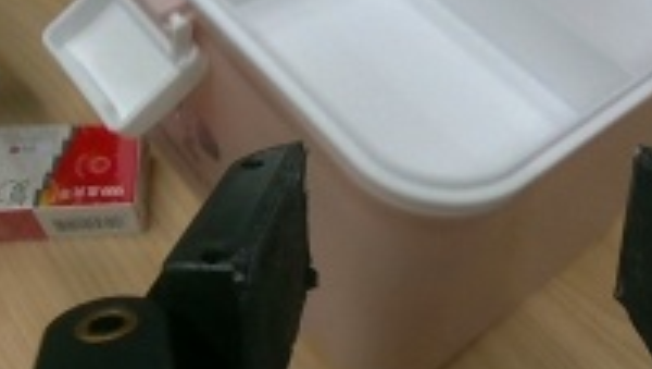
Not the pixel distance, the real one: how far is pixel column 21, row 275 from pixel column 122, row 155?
It comes to 5.8 centimetres.
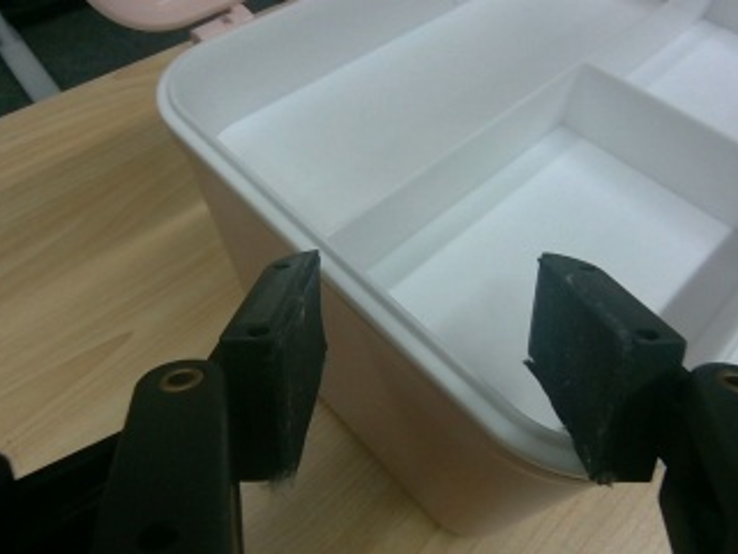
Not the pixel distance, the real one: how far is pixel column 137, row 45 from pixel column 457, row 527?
It comes to 159.0 centimetres.
